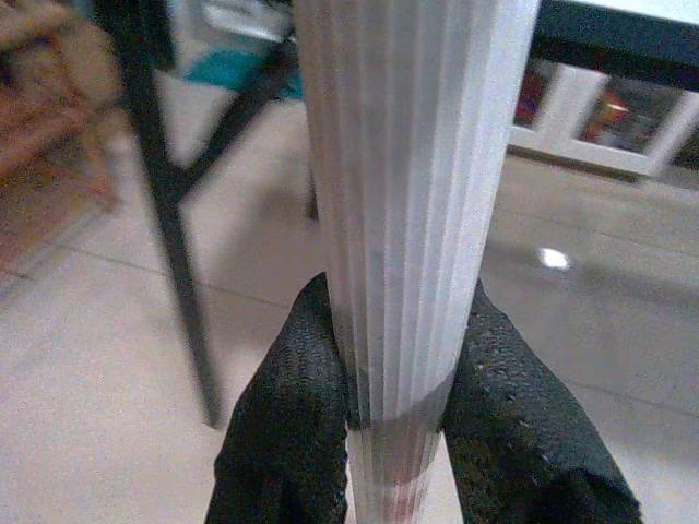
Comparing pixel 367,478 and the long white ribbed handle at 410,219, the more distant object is pixel 367,478.
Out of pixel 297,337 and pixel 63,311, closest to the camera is pixel 297,337.
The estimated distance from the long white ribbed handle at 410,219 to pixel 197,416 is 846 mm.
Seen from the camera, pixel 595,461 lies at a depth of 54 mm.
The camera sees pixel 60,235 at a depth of 1066 mm.
